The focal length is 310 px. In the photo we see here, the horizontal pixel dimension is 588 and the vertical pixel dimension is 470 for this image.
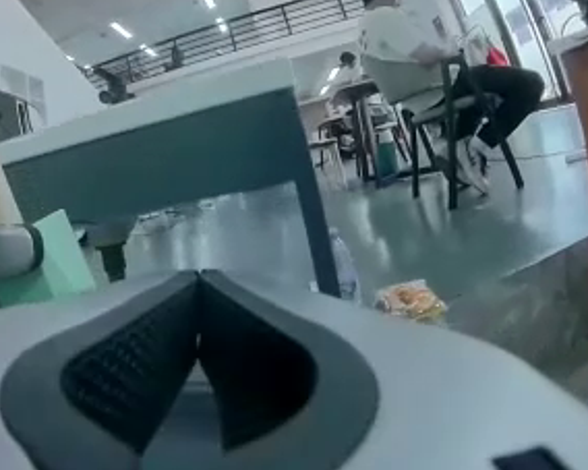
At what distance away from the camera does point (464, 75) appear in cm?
123.9

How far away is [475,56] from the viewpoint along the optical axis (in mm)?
4319

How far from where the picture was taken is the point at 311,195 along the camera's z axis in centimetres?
27.8

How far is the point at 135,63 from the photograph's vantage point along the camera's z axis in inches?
228.21

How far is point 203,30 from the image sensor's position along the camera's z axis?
5.581 meters

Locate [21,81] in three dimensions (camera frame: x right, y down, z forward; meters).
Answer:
(-2.780, -1.400, 2.143)

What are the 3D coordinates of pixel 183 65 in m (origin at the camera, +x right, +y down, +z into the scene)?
(-2.345, -3.653, 5.827)

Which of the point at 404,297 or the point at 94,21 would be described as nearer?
the point at 404,297

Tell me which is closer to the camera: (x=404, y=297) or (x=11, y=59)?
(x=404, y=297)

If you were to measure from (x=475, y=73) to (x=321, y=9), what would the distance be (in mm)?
5940

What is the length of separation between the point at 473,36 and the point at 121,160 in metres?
5.677

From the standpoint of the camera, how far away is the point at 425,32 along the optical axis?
117.5 centimetres

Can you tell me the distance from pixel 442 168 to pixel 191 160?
1.699 meters

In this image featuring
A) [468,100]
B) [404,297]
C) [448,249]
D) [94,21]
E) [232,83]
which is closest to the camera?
[232,83]

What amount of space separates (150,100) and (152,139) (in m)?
0.039

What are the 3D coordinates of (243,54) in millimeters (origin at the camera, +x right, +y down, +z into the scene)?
(-919, -3654, 5652)

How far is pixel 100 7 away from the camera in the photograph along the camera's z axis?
4.941 meters

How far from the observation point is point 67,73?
316.6cm

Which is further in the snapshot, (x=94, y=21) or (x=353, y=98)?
(x=94, y=21)

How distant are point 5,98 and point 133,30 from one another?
626.6 centimetres

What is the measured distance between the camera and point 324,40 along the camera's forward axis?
5.658 m

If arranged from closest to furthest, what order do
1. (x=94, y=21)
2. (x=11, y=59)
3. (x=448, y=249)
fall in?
(x=448, y=249) → (x=11, y=59) → (x=94, y=21)

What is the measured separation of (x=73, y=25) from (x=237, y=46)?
4267mm
